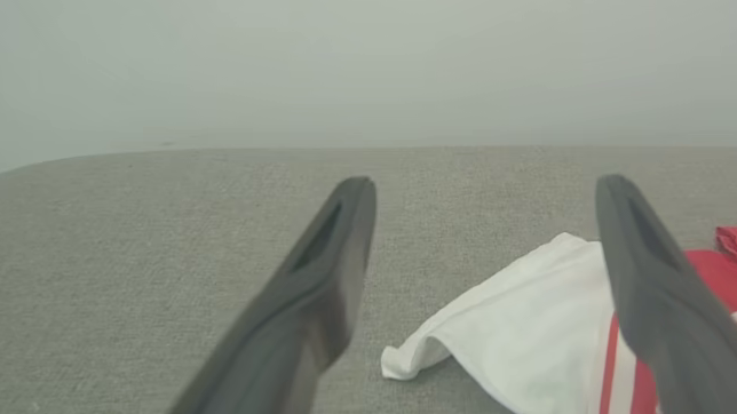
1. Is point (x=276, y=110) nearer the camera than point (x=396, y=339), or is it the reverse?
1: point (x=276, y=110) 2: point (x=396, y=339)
2
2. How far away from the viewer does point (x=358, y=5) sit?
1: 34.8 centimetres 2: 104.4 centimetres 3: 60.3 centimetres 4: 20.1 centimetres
3
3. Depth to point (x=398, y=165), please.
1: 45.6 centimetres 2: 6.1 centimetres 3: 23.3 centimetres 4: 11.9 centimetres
1
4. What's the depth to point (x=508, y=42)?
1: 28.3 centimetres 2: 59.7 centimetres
2
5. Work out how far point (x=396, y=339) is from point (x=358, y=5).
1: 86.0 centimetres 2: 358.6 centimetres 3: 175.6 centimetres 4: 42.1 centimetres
4
